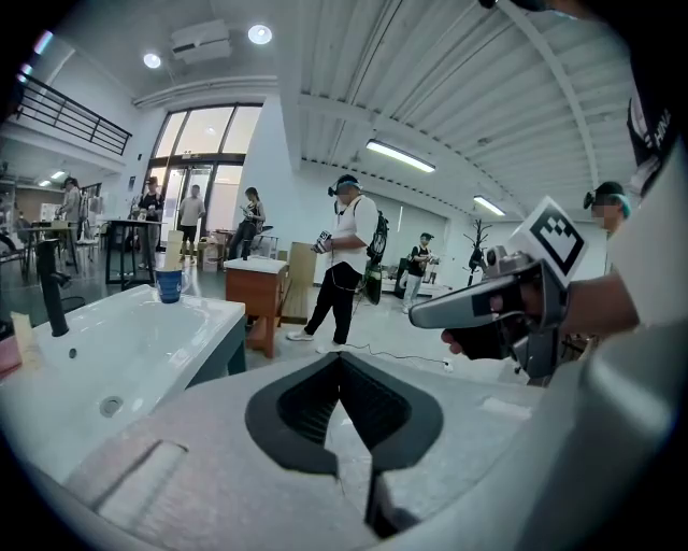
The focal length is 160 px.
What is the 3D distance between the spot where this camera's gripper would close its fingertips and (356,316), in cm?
242.5

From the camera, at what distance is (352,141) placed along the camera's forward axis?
234.1cm

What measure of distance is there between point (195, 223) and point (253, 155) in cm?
197.1

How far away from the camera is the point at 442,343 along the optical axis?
187.5 centimetres

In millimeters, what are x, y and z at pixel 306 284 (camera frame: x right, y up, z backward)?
(-763, -269, -3693)

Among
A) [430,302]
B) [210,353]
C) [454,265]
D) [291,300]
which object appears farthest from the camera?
[454,265]

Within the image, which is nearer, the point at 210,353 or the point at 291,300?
the point at 210,353

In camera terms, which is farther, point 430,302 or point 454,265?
point 454,265

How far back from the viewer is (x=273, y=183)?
10.559ft

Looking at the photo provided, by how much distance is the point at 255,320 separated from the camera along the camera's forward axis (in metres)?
1.71

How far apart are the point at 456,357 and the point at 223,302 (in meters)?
2.25

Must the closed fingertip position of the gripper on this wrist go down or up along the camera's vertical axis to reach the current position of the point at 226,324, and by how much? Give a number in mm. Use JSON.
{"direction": "down", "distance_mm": 68}

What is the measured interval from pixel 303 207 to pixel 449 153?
299.1cm

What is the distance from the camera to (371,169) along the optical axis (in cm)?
325.6

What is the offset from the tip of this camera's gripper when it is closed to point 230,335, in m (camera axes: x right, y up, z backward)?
(-0.273, -0.098, -0.228)

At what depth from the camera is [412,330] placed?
7.249 ft

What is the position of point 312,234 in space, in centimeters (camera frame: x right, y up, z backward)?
(-63.0, 88.5, -360.7)

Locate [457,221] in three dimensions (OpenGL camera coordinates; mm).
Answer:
(3654, 1617, -4304)

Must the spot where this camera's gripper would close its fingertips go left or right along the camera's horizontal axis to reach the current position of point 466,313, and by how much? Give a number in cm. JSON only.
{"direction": "right", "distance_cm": 10.2}

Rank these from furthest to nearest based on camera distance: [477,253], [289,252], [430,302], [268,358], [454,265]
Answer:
1. [454,265]
2. [289,252]
3. [477,253]
4. [268,358]
5. [430,302]

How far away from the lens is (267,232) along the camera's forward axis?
3402mm

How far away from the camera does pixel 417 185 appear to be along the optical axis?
3478mm

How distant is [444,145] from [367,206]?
210.8cm

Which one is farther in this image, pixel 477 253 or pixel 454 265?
pixel 454 265

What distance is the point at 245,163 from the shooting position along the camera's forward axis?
9.743 feet

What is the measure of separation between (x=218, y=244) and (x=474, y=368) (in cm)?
431.1

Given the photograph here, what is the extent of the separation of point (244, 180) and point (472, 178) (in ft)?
15.48
